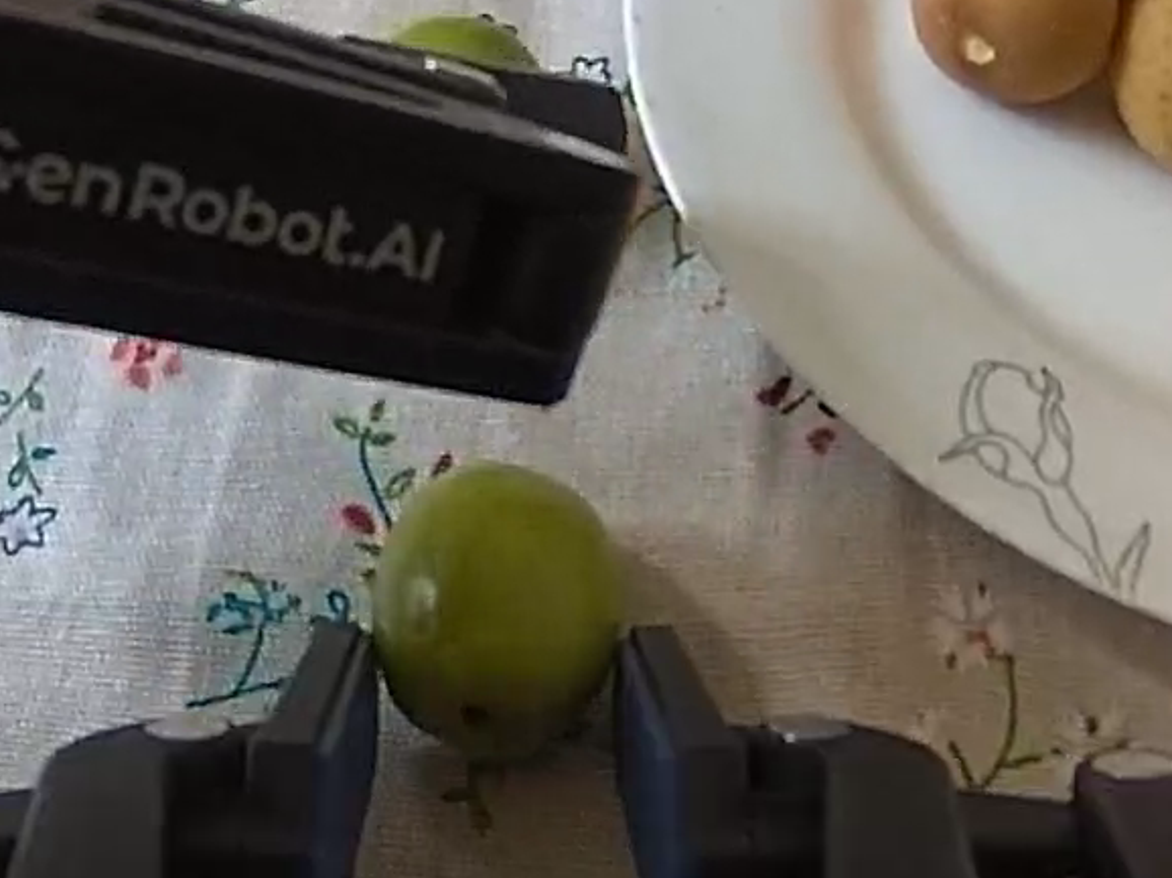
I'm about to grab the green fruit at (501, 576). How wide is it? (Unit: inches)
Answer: Maybe 0.9 in.
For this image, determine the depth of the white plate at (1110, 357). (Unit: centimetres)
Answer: It's 18.1 cm away.
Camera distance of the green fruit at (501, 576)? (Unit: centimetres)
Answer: It's about 13.7 cm away.
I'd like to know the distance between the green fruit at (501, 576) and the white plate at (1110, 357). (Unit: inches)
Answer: Straight line: 3.6 in.
